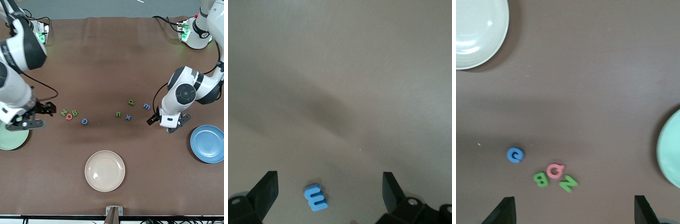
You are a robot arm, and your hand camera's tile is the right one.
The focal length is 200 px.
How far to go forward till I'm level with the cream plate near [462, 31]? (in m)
0.239 metres
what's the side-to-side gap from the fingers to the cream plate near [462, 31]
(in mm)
left: 224 millimetres
